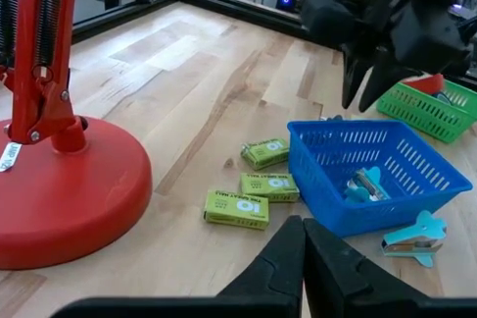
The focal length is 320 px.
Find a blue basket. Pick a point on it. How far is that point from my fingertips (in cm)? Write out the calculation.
Where the fingertips would meet: pixel (302, 232), depth ≈ 11.0 cm
Blue basket: pixel (336, 147), depth ≈ 36.7 cm
Forward = object depth - fingertip depth = 36.7 - 11.0 = 25.7 cm
Right of the fingertips ≈ 6.3 cm
Down from the fingertips ≈ -5.3 cm
Total distance = √(forward² + right² + down²) = √(25.7² + 6.3² + (-5.3)²) = 27.0 cm
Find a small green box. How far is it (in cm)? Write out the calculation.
Position in the image: (232, 208)
Edges: (206, 205), (268, 213)
Size in pixels = √((268 - 206)² + (213 - 205)²) = 63 px
Physical size ≈ 5.9 cm
Distance from the camera = focal length × physical size / size in pixels = 320 × 5.9 / 63 = 30.0 cm
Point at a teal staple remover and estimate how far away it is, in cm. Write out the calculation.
Position in the image: (414, 241)
Edges: (408, 257), (421, 211)
Size in pixels = √((421 - 408)² + (257 - 211)²) = 48 px
Physical size ≈ 4.8 cm
Distance from the camera = focal length × physical size / size in pixels = 320 × 4.8 / 48 = 32.0 cm
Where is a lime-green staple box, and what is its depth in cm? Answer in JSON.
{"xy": [264, 153], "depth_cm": 36.5}
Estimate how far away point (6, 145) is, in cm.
27.2
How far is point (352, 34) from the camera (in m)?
0.318
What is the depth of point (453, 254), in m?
0.339
